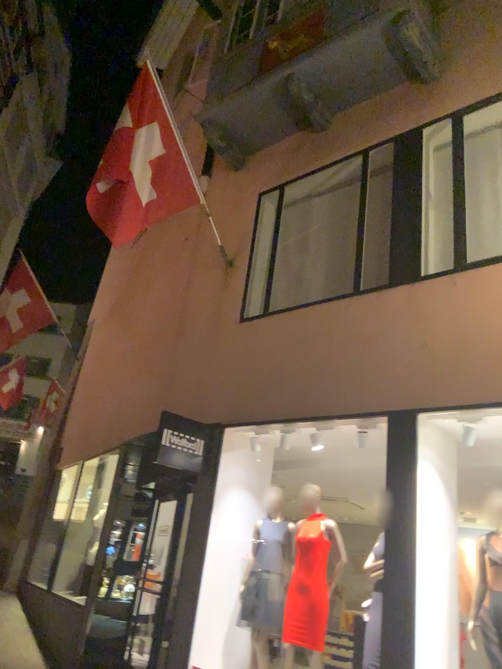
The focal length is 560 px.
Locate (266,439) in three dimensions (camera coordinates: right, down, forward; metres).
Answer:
(0.15, 1.00, 4.97)

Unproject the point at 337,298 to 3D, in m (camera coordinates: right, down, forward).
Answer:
(0.78, -0.27, 4.99)

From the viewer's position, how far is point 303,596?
14.2 ft

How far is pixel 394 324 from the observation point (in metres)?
4.45

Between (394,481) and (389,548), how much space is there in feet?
1.51

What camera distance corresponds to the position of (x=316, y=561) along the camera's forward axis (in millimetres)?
4352

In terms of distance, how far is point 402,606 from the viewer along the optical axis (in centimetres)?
358

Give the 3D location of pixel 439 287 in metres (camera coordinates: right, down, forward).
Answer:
(1.48, -0.31, 4.35)

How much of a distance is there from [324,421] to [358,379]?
448mm

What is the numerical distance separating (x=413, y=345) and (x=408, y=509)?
121 cm

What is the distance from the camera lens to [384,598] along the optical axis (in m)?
3.66

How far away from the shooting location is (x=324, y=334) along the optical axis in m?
4.86

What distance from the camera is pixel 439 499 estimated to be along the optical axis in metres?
4.04

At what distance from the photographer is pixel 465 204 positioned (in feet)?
14.7

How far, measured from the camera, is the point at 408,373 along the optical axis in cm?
422
